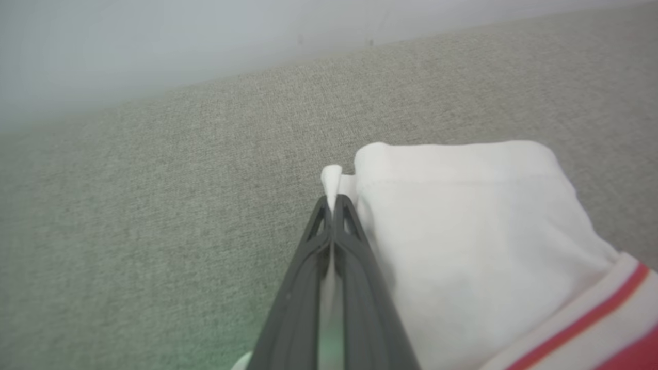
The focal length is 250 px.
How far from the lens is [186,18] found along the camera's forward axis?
0.24 metres

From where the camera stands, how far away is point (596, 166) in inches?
4.27

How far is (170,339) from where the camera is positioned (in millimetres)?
76

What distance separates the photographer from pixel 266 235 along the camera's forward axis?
0.302 ft

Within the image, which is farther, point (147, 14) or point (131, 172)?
point (147, 14)

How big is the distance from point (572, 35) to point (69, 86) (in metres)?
0.46

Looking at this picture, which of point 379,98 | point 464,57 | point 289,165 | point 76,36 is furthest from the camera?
point 76,36

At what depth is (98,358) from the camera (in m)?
0.07

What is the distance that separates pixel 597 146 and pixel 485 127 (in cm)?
5.6

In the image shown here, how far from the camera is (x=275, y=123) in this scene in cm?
11.9

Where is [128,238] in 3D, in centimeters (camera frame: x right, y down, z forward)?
(-8.0, 2.1, 9.6)

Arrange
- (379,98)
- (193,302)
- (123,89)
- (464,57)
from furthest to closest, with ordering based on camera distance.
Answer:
(123,89)
(464,57)
(379,98)
(193,302)

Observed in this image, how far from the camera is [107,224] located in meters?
0.10

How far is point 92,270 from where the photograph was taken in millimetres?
89

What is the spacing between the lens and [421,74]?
139 mm

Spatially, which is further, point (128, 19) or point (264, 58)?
point (264, 58)

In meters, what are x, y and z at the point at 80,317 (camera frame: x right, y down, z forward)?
(-0.086, 0.046, 0.079)

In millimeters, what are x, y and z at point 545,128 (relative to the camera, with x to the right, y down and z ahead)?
(106, -28, 119)

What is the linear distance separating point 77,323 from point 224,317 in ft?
0.17

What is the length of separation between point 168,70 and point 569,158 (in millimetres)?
357

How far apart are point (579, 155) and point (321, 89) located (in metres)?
0.13

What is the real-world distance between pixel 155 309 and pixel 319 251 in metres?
0.06

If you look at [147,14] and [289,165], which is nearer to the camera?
[289,165]
